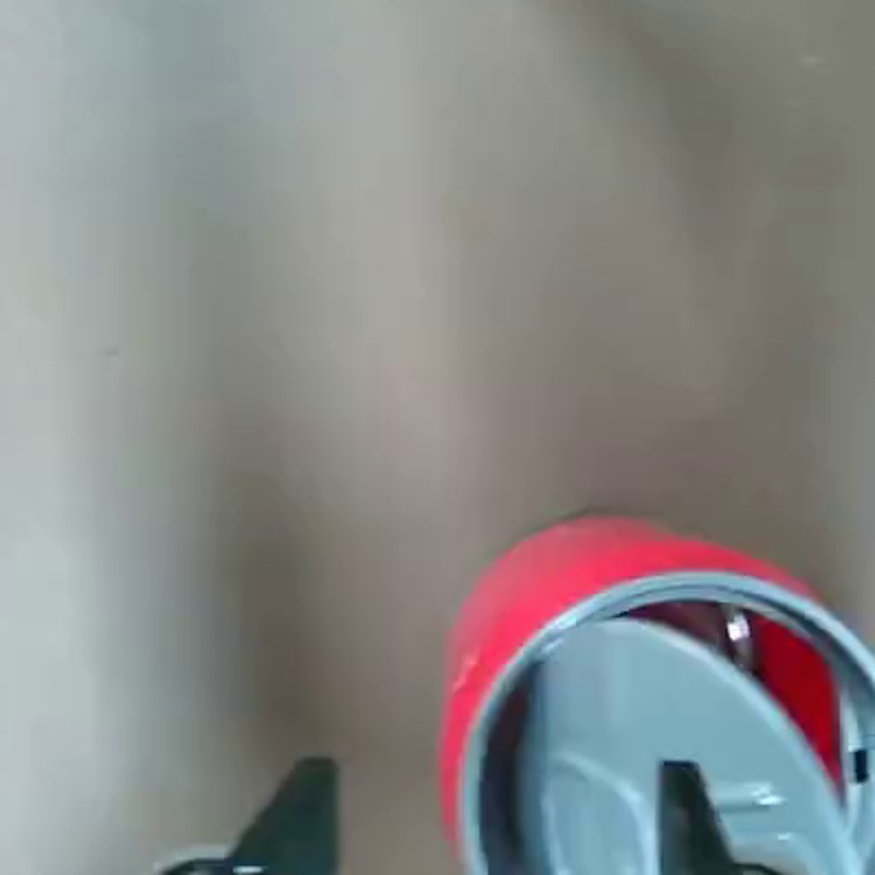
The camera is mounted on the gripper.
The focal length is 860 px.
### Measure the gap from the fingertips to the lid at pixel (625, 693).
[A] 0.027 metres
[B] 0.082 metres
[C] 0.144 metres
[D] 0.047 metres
[C]

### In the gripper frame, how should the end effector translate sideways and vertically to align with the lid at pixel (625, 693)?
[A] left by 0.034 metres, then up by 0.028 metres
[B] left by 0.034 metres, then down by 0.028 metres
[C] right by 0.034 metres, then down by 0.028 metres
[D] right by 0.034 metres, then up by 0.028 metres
[C]

